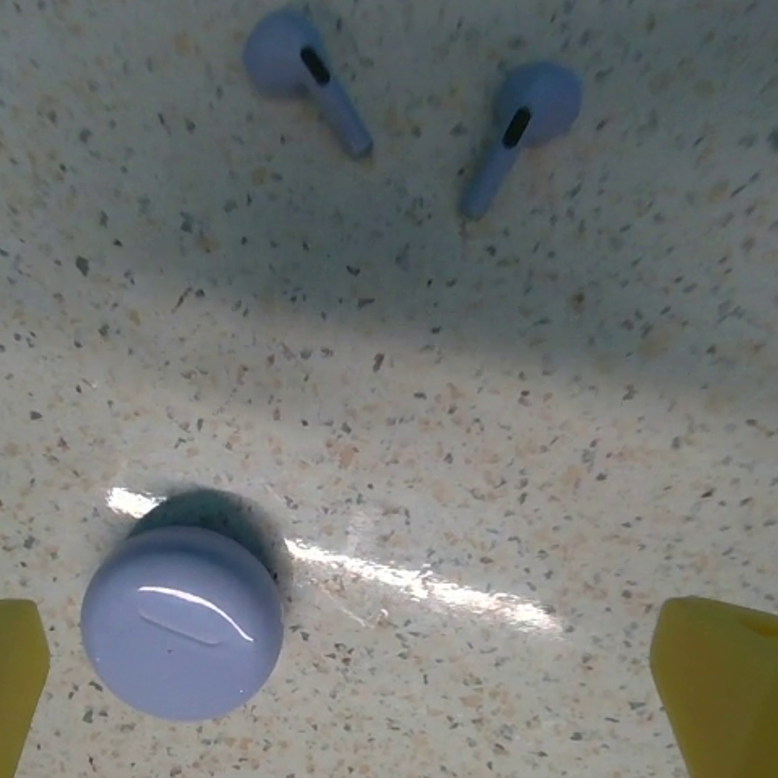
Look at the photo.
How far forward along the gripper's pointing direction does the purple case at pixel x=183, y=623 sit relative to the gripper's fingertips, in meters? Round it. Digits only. 0.04
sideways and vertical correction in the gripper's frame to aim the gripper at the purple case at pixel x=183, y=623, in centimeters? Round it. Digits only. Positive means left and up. (+4, -4)
